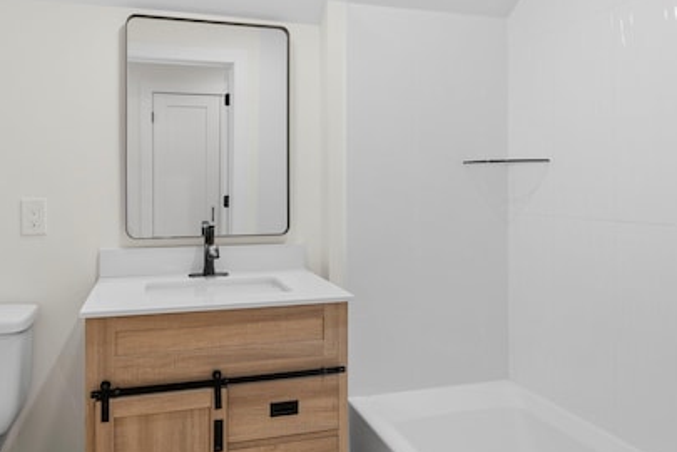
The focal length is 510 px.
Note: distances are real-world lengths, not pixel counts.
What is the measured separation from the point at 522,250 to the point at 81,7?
191 cm

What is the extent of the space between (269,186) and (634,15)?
131 centimetres

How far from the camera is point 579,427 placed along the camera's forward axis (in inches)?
74.0

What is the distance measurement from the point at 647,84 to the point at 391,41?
868 mm

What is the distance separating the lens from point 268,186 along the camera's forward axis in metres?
1.96

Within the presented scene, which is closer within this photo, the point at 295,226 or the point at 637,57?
the point at 637,57

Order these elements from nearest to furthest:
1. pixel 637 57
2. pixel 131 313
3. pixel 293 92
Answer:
pixel 131 313 < pixel 637 57 < pixel 293 92

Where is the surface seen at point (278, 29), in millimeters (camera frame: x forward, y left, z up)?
(1942, 237, 760)

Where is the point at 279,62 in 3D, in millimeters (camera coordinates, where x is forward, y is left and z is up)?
(1948, 230, 631)

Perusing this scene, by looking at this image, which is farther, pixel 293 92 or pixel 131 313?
pixel 293 92

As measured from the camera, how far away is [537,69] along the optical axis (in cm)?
205

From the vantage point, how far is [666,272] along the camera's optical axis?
1.61 metres

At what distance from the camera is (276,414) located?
149 cm

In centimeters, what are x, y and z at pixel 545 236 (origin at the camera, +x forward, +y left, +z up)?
(205, -78, -4)

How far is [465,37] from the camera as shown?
2125 millimetres

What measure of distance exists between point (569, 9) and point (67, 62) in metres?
1.78

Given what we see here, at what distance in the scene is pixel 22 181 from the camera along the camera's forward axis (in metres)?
1.67

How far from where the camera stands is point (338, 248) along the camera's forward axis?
1981 mm

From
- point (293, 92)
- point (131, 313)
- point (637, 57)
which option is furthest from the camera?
point (293, 92)

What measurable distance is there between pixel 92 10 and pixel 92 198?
665 millimetres

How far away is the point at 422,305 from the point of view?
212cm

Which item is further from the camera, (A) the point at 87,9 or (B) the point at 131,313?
(A) the point at 87,9

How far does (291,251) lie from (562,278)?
1.00 meters
